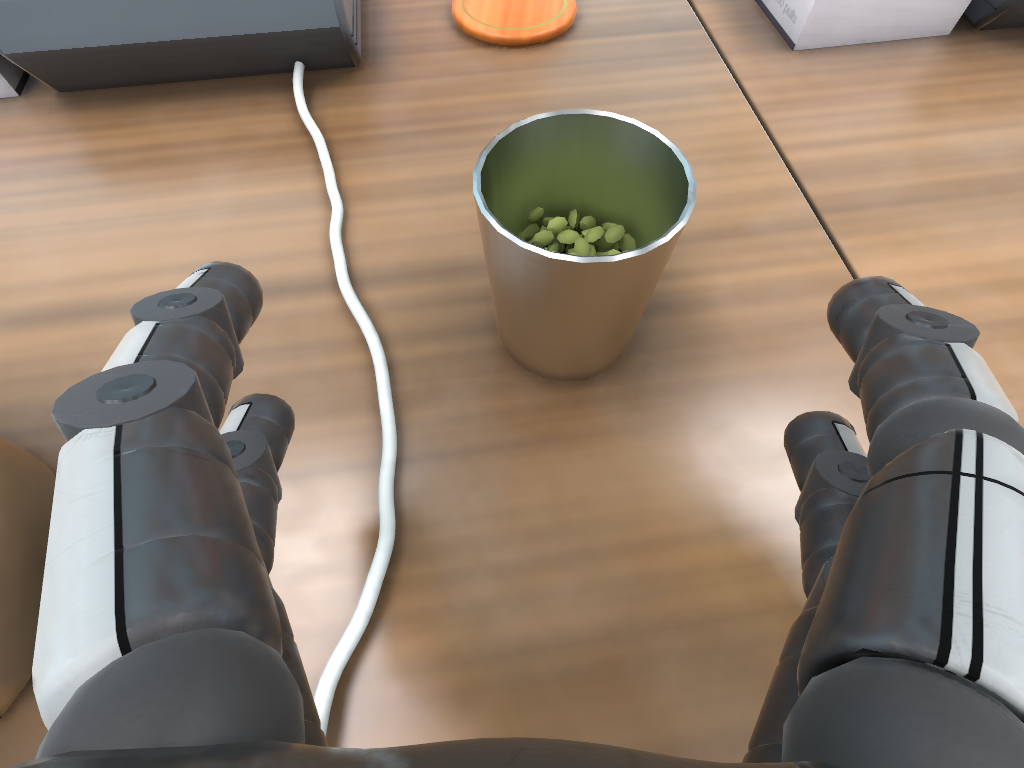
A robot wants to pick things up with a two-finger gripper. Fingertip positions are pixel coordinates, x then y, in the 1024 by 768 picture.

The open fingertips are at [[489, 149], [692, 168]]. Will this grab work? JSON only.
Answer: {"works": false, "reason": "slips"}

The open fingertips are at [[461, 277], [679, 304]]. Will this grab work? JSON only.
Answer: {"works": true}

